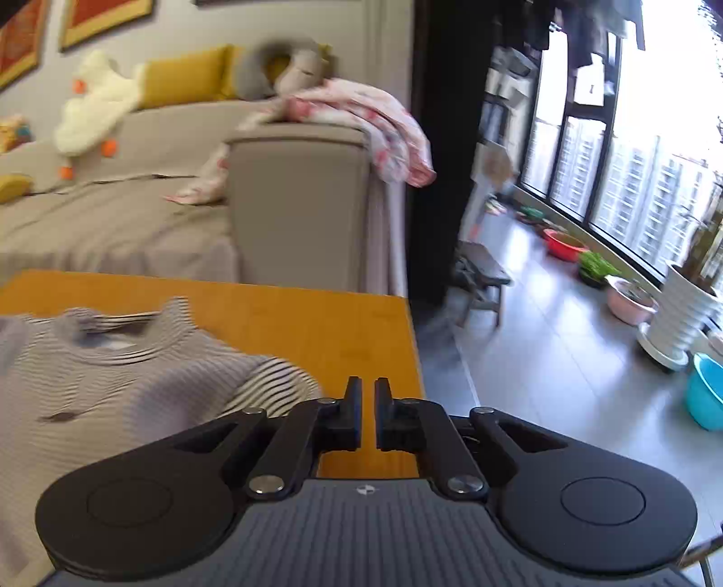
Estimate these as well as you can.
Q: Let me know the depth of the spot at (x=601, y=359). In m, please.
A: Approximately 1.128 m.
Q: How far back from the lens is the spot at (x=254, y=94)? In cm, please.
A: Looks like 92.2 cm.
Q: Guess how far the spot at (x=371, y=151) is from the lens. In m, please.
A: It's about 0.527 m away.
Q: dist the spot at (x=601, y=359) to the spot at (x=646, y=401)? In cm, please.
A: I get 27.6 cm.
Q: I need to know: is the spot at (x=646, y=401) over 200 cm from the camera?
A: no
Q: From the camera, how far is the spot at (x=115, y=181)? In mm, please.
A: Maybe 910 mm.
